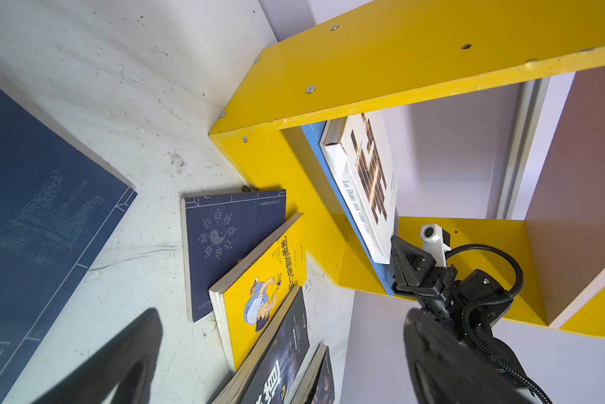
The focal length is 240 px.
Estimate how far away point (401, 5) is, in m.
0.263
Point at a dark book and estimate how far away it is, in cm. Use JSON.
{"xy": [261, 382], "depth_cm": 34.3}
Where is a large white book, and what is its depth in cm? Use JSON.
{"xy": [355, 146], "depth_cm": 28.5}
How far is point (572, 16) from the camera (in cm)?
15.1
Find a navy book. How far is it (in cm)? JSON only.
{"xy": [37, 205], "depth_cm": 16.9}
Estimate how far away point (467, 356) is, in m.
0.070
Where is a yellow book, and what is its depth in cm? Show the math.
Location: (250, 293)
Edges: (219, 334), (303, 225)
Size in the image = √((303 - 219)² + (334 - 225)²) = 138 px
Physical size ≈ 20.6 cm
Depth = focal length × physical size / size in the image = 240 × 20.6 / 138 = 35.8 cm
